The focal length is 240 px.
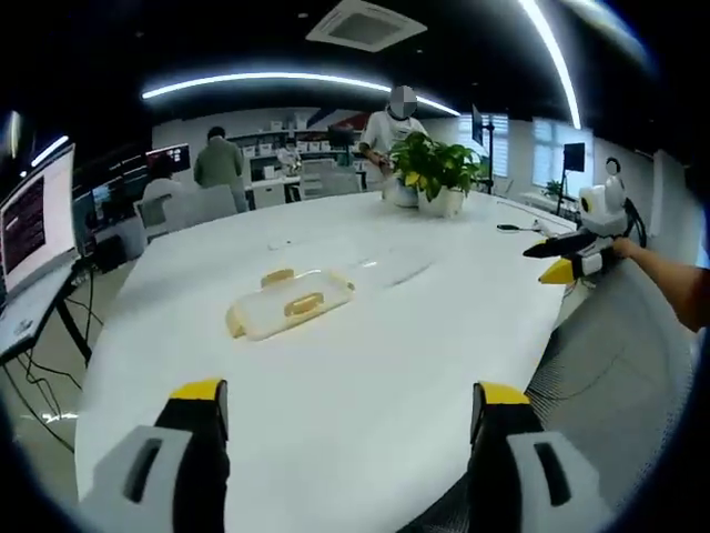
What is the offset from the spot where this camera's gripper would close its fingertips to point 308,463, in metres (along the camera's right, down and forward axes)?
(-0.033, 0.106, 0.021)

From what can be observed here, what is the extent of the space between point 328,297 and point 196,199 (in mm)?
1324

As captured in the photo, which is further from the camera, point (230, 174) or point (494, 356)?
point (230, 174)

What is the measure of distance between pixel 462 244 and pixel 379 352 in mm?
439

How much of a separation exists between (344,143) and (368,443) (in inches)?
186.99

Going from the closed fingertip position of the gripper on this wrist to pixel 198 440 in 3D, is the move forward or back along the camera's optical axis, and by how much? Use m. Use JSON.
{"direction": "back", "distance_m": 0.073}

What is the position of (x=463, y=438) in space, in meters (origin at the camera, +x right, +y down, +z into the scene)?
(0.101, 0.147, 0.155)

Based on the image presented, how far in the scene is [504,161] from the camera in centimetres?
428.2

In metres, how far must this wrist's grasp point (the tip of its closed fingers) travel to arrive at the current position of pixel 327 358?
0.144

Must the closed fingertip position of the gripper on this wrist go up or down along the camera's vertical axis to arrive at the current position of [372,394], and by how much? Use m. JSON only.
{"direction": "down", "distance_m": 0.069}

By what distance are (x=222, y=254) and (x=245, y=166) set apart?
9.308ft

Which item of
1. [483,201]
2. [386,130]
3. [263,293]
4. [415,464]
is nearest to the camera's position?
[415,464]

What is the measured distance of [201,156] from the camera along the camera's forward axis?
200.0 cm

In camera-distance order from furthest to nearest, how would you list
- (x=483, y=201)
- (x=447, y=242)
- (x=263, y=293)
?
(x=483, y=201)
(x=447, y=242)
(x=263, y=293)

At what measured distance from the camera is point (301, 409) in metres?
0.197

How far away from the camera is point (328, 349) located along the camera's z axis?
27.2 centimetres

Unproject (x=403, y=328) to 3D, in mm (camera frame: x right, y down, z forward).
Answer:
(69, 71, 301)

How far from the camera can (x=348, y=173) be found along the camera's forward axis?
2856 millimetres

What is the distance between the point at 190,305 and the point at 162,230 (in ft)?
6.662

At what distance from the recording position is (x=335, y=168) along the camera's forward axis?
283.4 cm

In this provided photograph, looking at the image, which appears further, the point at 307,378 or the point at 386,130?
the point at 386,130

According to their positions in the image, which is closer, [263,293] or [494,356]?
[494,356]

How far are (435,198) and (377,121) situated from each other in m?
1.180

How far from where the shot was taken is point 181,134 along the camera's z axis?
3618mm

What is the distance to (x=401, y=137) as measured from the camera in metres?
1.557

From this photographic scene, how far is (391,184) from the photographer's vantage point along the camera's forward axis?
1025 mm

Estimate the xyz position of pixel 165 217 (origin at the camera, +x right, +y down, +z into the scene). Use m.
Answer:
(-1.089, -0.339, 1.023)
